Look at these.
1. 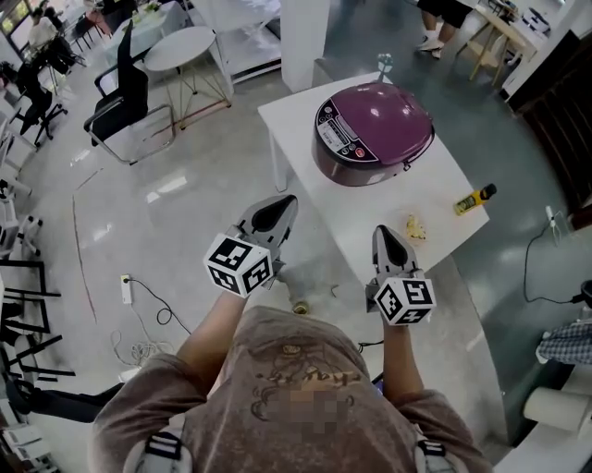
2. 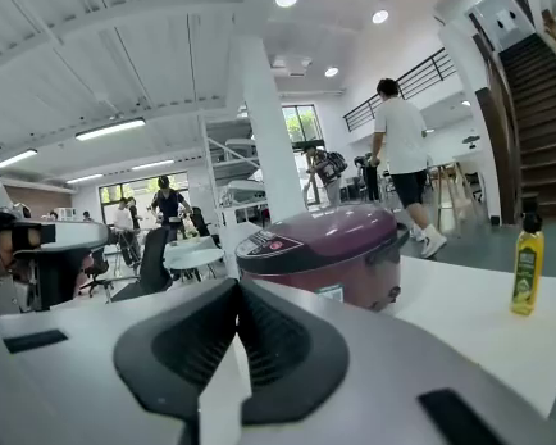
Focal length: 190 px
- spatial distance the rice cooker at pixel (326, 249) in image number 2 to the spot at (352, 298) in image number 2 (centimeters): 10
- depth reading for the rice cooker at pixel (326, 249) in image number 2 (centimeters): 31
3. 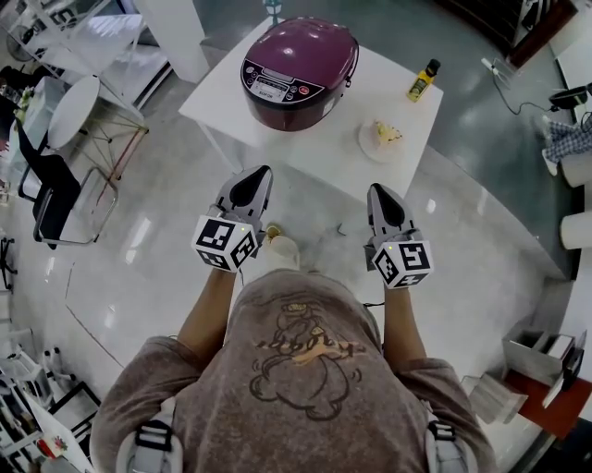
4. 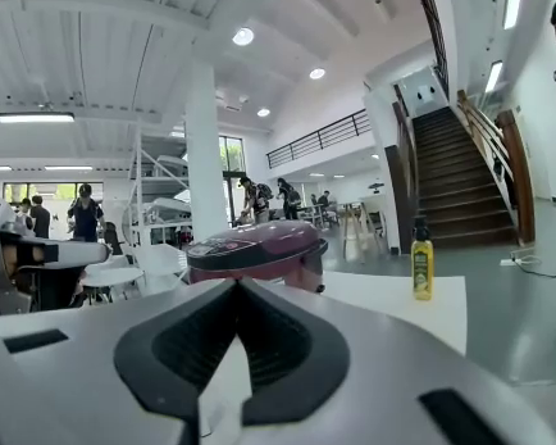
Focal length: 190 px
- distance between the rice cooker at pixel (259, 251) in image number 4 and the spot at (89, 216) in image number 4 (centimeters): 291
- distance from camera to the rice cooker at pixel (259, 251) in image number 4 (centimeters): 38
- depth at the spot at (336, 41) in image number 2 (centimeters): 524
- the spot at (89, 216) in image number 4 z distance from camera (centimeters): 189
